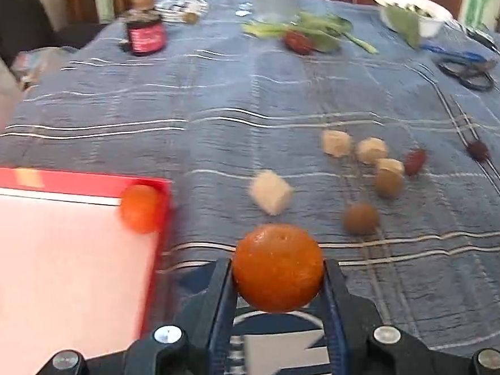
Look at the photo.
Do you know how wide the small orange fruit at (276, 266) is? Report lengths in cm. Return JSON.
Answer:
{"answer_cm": 2.9}
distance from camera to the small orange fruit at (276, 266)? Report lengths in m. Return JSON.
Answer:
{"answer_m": 0.106}
